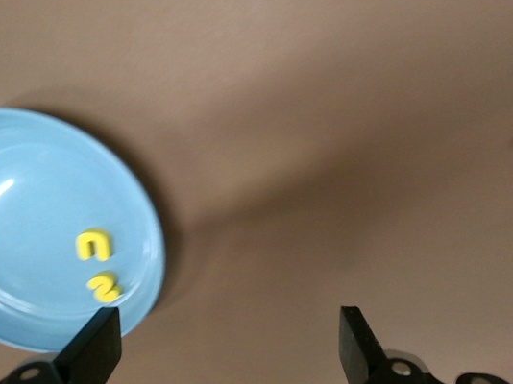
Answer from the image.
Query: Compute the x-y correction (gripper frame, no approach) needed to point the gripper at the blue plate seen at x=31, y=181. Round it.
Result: left by 0.16 m, up by 0.05 m
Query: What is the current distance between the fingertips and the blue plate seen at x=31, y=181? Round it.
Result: 0.20 m
